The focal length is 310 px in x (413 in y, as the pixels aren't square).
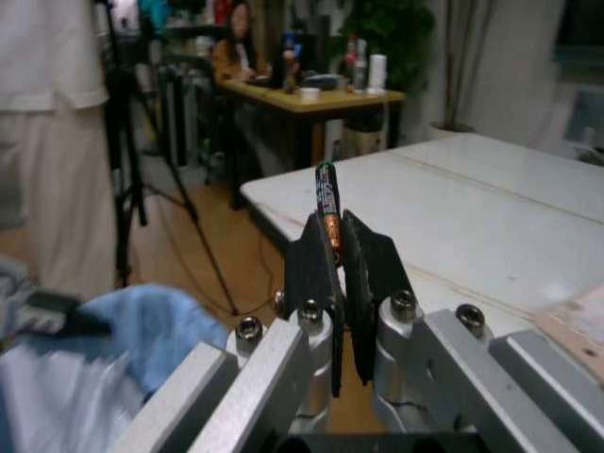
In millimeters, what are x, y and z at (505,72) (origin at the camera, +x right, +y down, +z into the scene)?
(1557, -884, 2278)

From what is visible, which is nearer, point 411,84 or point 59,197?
point 59,197

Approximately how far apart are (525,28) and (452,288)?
2528 millimetres

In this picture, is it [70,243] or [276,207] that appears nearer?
[276,207]

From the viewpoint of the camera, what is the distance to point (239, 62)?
2.38 metres

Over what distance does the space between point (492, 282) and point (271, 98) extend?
145.7 centimetres

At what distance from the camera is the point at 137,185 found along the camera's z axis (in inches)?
43.84

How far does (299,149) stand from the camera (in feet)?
5.11

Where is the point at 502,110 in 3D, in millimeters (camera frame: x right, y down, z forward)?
(1568, -680, 2329)

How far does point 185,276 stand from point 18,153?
1037 mm

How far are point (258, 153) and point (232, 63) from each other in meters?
0.57

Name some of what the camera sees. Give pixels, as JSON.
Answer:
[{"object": "small battery", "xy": [327, 210]}]

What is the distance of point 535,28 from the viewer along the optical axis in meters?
2.08

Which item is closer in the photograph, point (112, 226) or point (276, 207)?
point (276, 207)

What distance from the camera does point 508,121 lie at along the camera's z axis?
2298mm

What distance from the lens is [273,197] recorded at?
0.55 meters

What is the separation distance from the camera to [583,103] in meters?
1.52

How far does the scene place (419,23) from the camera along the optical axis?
2516 millimetres
